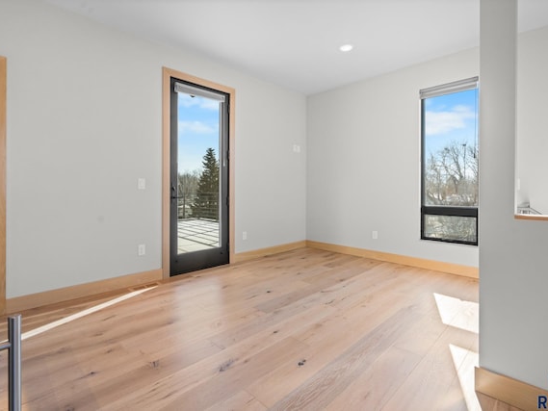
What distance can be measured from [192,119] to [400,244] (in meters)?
3.21

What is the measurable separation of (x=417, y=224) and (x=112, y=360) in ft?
12.0

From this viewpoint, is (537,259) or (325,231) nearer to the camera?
(537,259)

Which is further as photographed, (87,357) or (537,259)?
(87,357)

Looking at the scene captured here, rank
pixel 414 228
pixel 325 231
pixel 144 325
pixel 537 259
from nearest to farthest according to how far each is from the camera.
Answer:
1. pixel 537 259
2. pixel 144 325
3. pixel 414 228
4. pixel 325 231

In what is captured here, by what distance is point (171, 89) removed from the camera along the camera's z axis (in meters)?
3.54

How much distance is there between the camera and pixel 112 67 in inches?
120

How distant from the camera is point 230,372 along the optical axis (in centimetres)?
170

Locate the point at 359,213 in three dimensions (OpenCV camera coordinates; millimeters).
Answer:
(1303, 117, 4607)

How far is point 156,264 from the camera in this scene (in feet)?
11.2

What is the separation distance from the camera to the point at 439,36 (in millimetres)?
3241

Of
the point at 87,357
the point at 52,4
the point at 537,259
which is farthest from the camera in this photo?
the point at 52,4

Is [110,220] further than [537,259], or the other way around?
[110,220]

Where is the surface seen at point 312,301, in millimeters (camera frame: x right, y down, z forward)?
(350, 873, 2749)

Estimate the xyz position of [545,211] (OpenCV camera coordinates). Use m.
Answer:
(2.71, 0.06, 3.03)

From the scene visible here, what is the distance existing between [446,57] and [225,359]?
4113 mm

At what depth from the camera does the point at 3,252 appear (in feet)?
8.06

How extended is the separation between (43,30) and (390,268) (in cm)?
442

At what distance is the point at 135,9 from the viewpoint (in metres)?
2.76

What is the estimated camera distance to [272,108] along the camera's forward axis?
186 inches

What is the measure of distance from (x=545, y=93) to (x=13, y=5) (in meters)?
4.91

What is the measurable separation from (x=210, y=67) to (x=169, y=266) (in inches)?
99.7

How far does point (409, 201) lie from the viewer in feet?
13.3
